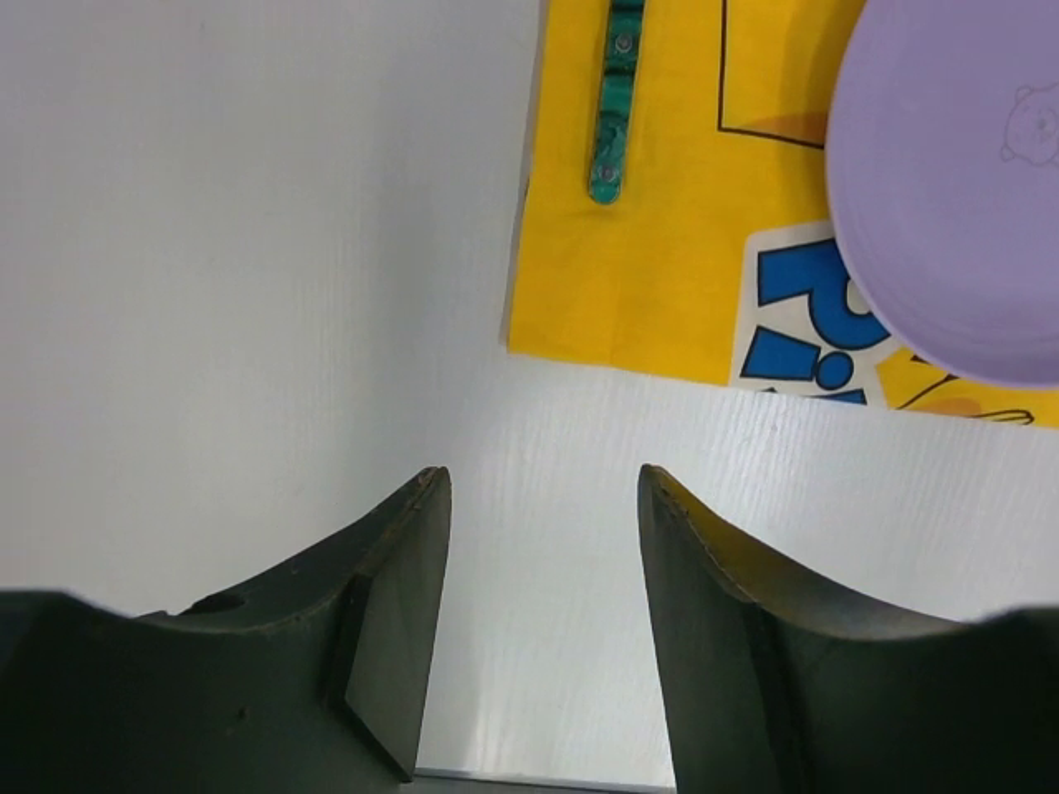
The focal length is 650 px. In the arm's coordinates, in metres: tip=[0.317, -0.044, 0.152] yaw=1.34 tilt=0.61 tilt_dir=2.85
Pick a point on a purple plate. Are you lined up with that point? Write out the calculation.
Purple plate: pixel (943, 136)
Where the gripper would land if lowered straight down: (532, 360)
Gap right in the picture ≈ 0.164 m
Gap up in the picture ≈ 0.089 m
Picture right, in the arm's axes = (cos(yaw), sin(yaw)) = (cos(1.34), sin(1.34)) = (0.229, 0.973)
Picture up, in the arm's axes = (-sin(yaw), cos(yaw)) = (-0.973, 0.229)
Move = gap right × picture right + gap up × picture up = 0.164 × (0.229, 0.973) + 0.089 × (-0.973, 0.229) = (-0.049, 0.180) m
Target = tip + move = (0.317, -0.044) + (-0.049, 0.180) = (0.268, 0.136) m
Length of the move = √((-0.049)² + 0.180²) = 0.187 m
Lined up (within 0.02 m)? 0.187 ≥ 0.02, so no
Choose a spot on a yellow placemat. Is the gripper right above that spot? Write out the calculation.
Yellow placemat: pixel (712, 280)
Where the gripper would land if lowered straight down: (532, 360)
Gap right in the picture ≈ 0.075 m
Gap up in the picture ≈ 0.033 m
Picture right, in the arm's axes = (cos(yaw), sin(yaw)) = (cos(1.34), sin(1.34)) = (0.229, 0.973)
Picture up, in the arm's axes = (-sin(yaw), cos(yaw)) = (-0.973, 0.229)
Move = gap right × picture right + gap up × picture up = 0.075 × (0.229, 0.973) + 0.033 × (-0.973, 0.229) = (-0.015, 0.081) m
Target = tip + move = (0.317, -0.044) + (-0.015, 0.081) = (0.302, 0.037) m
Length of the move = √((-0.015)² + 0.081²) = 0.082 m
Lined up (within 0.02 m)? 0.082 ≥ 0.02, so no
